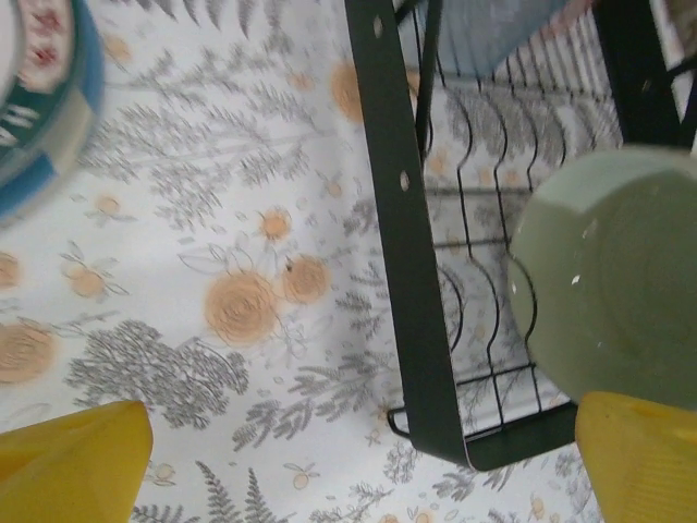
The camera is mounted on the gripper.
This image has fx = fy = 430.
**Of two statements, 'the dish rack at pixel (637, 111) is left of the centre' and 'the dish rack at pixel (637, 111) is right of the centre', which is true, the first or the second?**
The second.

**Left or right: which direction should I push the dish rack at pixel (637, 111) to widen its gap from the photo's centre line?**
Right.

